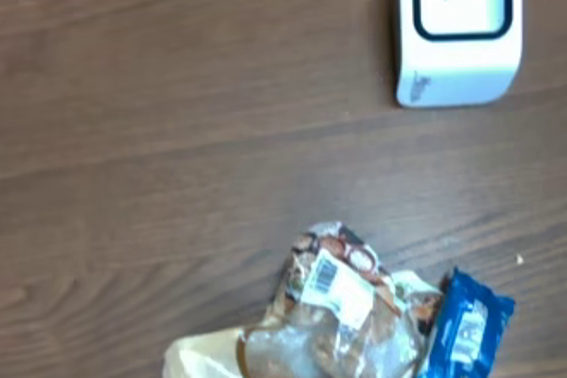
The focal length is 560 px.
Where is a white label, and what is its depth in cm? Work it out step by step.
Location: (339, 291)
Opposite edges: (309, 273), (371, 307)
Size in the image = sqrt((371 - 309)^2 + (307 - 273)^2) = 71 px
Actual size: about 4.9 cm
Distance = focal length * actual size / size in the image = 560 * 4.9 / 71 = 38.6 cm
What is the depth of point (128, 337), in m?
0.420
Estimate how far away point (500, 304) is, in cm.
42.3
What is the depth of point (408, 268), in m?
0.439
